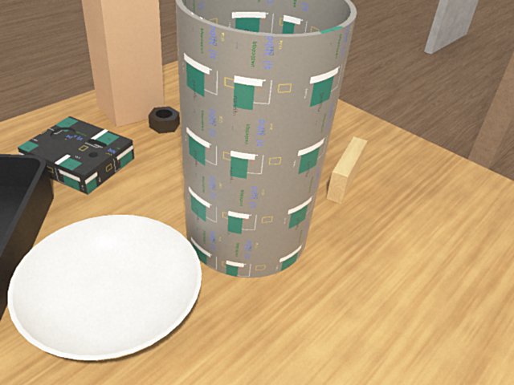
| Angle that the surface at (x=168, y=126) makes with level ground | 90° |
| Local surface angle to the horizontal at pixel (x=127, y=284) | 0° |
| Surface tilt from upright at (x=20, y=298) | 35° |
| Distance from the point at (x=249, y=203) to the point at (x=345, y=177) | 6.0 inches |
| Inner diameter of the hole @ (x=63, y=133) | 1.0 inches |
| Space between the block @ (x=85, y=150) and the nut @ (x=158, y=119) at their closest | 2.1 inches |
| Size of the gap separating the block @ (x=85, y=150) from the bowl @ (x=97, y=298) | 2.7 inches |
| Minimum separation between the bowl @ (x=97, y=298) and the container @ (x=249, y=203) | 0.4 inches |
